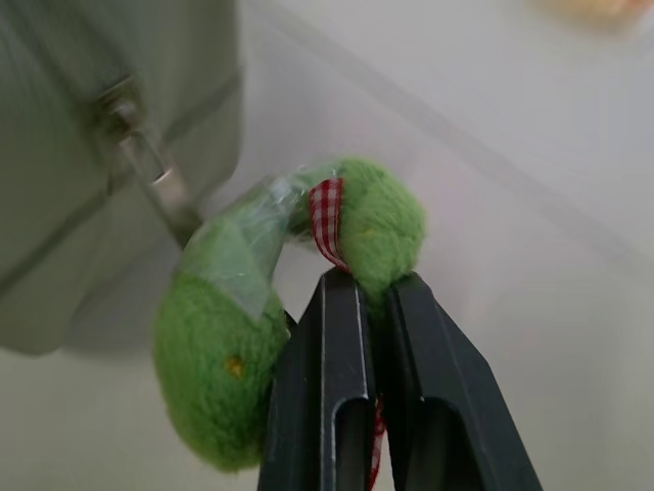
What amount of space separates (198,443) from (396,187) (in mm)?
65

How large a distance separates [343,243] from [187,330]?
0.036m

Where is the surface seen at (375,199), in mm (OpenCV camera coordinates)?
(12, -10, 89)

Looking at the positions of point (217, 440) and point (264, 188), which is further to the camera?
point (264, 188)

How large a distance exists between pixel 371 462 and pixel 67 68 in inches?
3.99

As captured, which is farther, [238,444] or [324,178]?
[324,178]

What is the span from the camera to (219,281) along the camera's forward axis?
0.246 ft

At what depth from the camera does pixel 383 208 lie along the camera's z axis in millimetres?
87

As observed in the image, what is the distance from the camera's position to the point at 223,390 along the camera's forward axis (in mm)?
65

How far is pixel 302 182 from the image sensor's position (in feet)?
0.321

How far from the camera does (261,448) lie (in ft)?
0.217

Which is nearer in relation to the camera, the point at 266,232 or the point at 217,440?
the point at 217,440

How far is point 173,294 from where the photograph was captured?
0.246ft

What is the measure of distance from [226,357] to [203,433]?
1.2 cm

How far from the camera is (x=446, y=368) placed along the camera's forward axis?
0.062 m

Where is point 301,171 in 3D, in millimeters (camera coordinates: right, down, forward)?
(-5, -18, 101)

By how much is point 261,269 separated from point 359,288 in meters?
0.020

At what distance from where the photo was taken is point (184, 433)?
0.066 meters

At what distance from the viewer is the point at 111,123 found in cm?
10.1

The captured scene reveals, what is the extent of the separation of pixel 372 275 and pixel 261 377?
0.028m

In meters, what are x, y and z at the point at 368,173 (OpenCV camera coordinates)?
(0.011, -0.017, 0.095)
